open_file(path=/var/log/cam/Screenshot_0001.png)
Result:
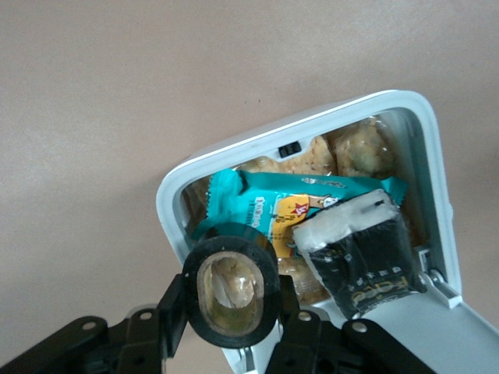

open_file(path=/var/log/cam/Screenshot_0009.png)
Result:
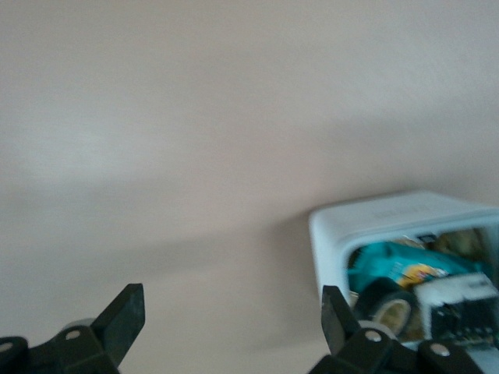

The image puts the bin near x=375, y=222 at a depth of 25.1 centimetres.
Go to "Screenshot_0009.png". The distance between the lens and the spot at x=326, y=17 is 31.3 centimetres.
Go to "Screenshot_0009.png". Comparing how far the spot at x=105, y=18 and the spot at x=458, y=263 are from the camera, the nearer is the spot at x=458, y=263.
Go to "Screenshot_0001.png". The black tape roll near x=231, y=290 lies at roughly 14.4 centimetres from the camera.
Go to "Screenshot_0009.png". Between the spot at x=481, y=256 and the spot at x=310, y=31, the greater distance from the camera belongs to the spot at x=310, y=31.
